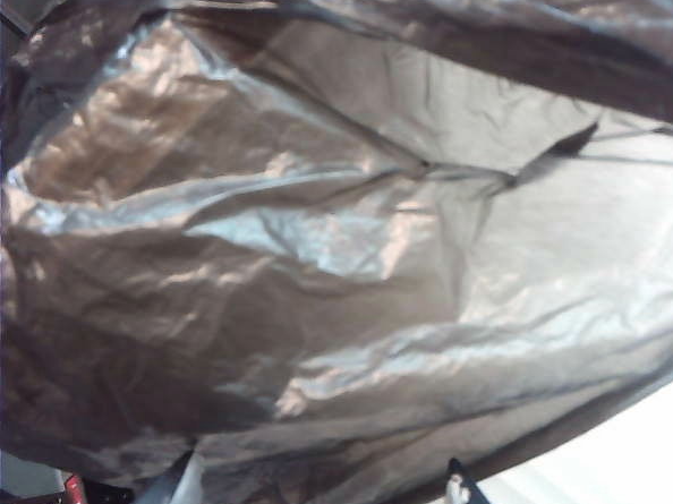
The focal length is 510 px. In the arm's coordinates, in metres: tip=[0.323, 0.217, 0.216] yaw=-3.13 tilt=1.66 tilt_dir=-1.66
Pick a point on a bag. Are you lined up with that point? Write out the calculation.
Bag: pixel (341, 237)
Where the gripper would land if it went straight down: (320, 457)
Gap right in the picture ≈ 0.033 m
Gap up in the picture ≈ 0.005 m
Picture right, in the arm's axes = (cos(yaw), sin(yaw)) = (cos(-3.13), sin(-3.13)) = (-1.000, -0.012)
Picture up, in the arm's axes = (-sin(yaw), cos(yaw)) = (0.012, -1.000)
Move = gap right × picture right + gap up × picture up = 0.033 × (-1.000, -0.012) + 0.005 × (0.012, -1.000) = (-0.033, -0.005) m
Goal = tip + move = (0.323, 0.217) + (-0.033, -0.005) = (0.290, 0.212) m
Length of the move = √((-0.033)² + (-0.005)²) = 0.033 m
Lined up (within 0.02 m)? 0.033 ≥ 0.02, so no
